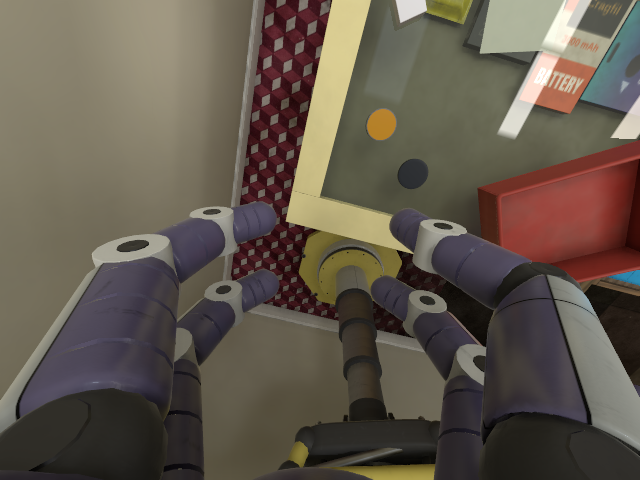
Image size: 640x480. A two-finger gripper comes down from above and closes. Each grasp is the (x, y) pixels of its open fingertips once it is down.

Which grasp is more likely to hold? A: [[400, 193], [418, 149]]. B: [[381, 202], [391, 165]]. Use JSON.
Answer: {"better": "A", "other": "finger_hits_object"}

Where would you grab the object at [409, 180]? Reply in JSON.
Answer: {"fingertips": [[396, 188], [420, 153]]}

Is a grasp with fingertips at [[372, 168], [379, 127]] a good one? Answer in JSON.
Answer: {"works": false, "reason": "finger_hits_object"}

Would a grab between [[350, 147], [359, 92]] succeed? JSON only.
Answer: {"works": false, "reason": "slips"}

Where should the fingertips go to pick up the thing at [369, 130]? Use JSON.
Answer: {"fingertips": [[376, 146], [378, 102]]}

